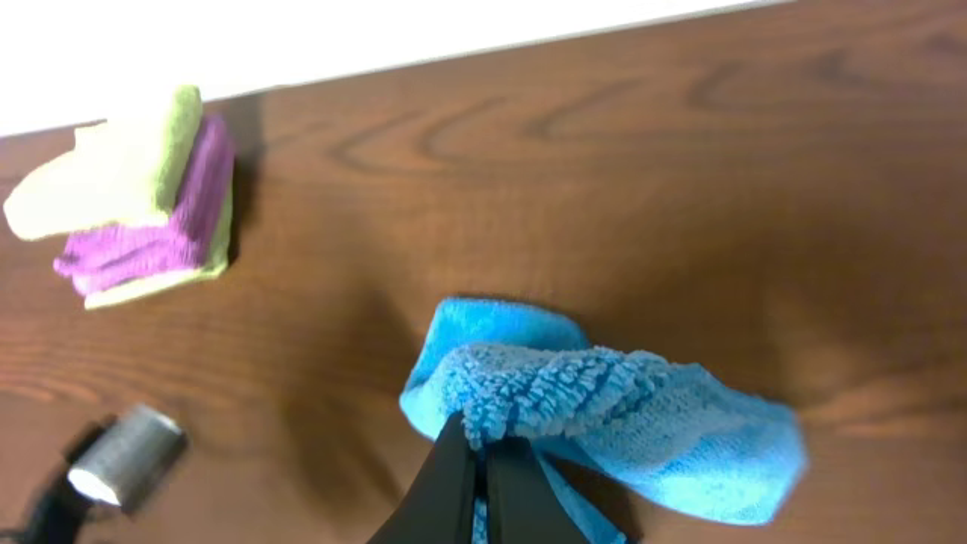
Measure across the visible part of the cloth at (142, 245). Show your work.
Physical size ~ 17.7 cm
Edge pixels: (86, 294), (232, 167)
Size in pixels = sqrt((232 - 86)**2 + (294 - 167)**2) = 194 px
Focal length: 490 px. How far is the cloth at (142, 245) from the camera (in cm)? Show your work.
Depth = focal length * physical size / size in pixels = 490 * 17.7 / 194 = 44.7 cm
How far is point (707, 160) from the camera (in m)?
0.371
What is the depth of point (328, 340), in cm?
40.5
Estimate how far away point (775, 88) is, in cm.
37.8
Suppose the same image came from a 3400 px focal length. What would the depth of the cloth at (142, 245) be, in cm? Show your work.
Depth = focal length * physical size / size in pixels = 3400 * 17.7 / 194 = 310.2 cm
